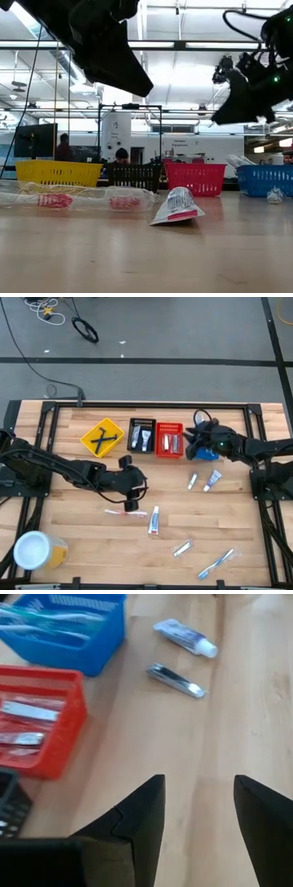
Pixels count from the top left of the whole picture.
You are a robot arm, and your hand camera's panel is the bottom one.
Ignoring left-right and up-down, how far ahead of the fingers along the approach axis is the blue basket at pixel (70, 630)? Round it.
Around 0.30 meters.
How far to the left or right of where the gripper is pointing is the blue basket at pixel (70, 630)? Round it.
Left 0.16 meters.
What vertical correction in the tool frame aligns the tool tip with the blue basket at pixel (70, 630)? Round it.
Up 0.08 meters.
